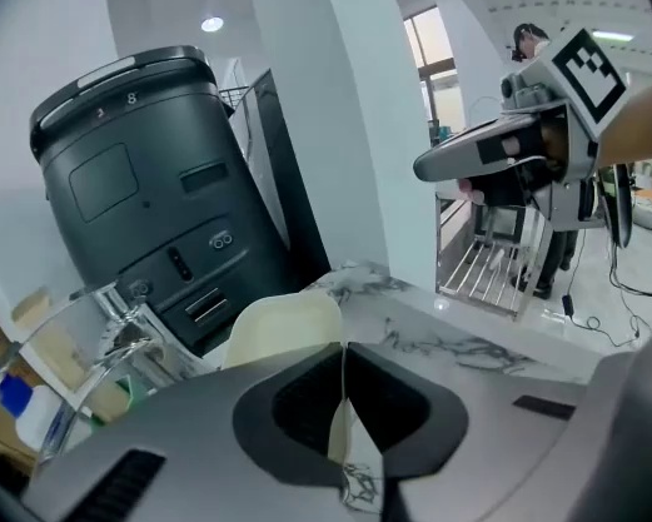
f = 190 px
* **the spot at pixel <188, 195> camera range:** 0.374 meters
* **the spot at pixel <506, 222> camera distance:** 0.977 meters
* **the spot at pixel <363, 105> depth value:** 0.216 meters
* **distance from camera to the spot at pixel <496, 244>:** 0.933 meters
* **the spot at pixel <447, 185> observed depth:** 0.588 meters
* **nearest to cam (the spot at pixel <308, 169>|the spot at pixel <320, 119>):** The spot at pixel <320, 119>
